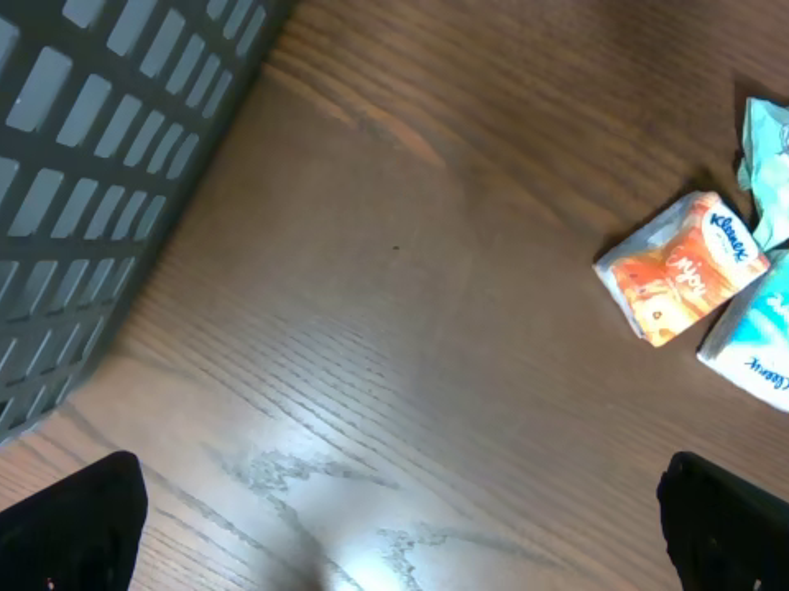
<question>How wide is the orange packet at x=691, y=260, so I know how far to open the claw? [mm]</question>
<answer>74</answer>
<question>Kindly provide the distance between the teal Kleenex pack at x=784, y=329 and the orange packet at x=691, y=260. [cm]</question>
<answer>6.1</answer>
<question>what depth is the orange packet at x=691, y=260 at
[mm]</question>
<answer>271</answer>
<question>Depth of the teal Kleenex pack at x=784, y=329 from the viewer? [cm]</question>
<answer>27.2</answer>
